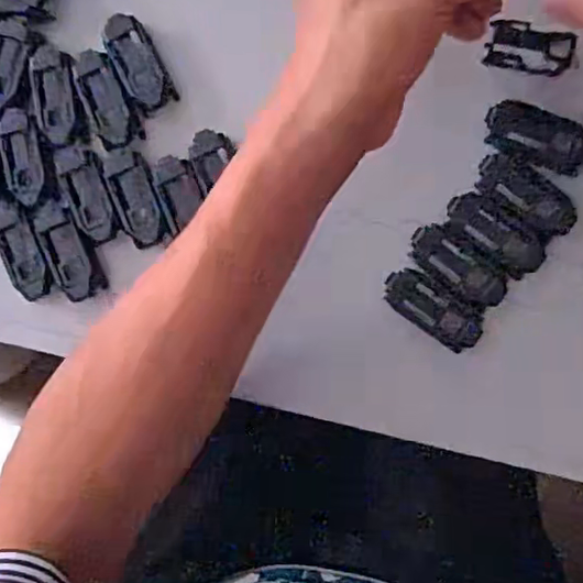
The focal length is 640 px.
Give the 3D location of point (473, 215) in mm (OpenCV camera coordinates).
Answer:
(87, -36, 309)

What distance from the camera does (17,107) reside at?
0.336 m

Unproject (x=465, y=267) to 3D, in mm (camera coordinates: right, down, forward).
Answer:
(84, -11, 309)

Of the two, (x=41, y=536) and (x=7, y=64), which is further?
(x=7, y=64)

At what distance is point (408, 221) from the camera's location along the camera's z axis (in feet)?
1.092

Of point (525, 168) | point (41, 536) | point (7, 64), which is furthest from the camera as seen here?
point (7, 64)

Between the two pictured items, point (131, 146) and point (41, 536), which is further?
point (131, 146)

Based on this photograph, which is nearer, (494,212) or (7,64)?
(494,212)

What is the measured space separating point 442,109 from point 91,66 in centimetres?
17.8

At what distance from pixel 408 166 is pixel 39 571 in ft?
0.807

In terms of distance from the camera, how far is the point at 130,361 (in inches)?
9.81

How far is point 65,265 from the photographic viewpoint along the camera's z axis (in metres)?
0.331

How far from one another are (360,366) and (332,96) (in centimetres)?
15.3

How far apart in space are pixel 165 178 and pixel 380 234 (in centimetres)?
11.3

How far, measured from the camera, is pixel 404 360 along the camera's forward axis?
0.333m

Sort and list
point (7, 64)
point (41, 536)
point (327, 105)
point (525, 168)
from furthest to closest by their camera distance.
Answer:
point (7, 64), point (525, 168), point (41, 536), point (327, 105)

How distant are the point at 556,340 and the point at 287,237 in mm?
154

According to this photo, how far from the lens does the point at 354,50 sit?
22.2cm

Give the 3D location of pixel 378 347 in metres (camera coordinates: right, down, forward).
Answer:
(0.046, 0.029, 0.334)

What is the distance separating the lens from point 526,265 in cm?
30.4

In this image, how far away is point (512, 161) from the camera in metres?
0.307

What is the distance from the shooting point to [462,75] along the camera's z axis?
0.317 metres

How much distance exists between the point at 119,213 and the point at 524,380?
221mm
